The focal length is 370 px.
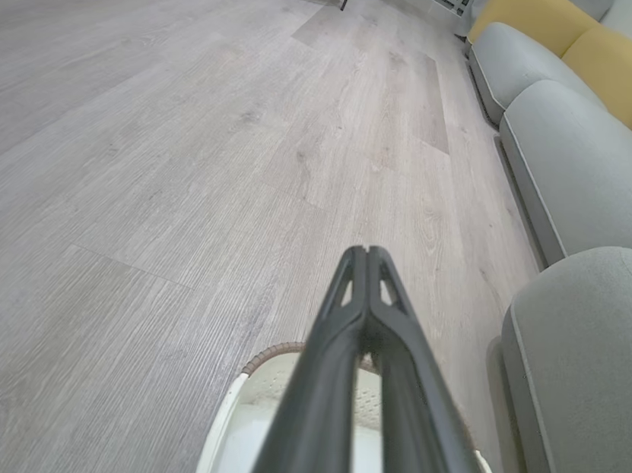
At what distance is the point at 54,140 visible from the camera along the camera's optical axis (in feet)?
2.31

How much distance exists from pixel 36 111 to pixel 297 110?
59.2 cm

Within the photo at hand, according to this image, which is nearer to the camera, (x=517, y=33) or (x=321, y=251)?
(x=321, y=251)

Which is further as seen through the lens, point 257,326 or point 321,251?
point 321,251

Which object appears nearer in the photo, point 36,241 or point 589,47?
point 36,241

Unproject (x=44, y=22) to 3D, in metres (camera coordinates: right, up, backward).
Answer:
(-0.636, 0.503, -0.912)

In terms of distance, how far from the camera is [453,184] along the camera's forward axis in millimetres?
1149

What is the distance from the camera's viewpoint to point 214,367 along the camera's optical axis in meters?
0.55

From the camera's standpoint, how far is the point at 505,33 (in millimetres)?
1973

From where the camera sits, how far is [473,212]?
1084 mm

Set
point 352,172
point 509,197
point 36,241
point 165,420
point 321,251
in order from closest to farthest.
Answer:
1. point 165,420
2. point 36,241
3. point 321,251
4. point 352,172
5. point 509,197

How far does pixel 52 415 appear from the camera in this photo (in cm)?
45.4

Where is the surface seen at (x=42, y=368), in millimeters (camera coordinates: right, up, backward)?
(-315, -153, -481)

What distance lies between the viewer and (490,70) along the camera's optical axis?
6.045 feet

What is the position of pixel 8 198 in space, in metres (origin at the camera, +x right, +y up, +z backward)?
(-0.450, 0.057, -0.603)

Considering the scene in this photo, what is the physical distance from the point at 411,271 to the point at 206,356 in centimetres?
45.0

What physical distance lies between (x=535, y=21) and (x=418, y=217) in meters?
2.22

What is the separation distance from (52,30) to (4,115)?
34.4 cm

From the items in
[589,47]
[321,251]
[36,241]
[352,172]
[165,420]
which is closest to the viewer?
[165,420]

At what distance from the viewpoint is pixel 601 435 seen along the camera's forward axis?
42.4 cm

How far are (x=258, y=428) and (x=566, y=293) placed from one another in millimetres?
504

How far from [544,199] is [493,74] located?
3.482 ft

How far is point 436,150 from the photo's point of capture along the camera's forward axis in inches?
50.10
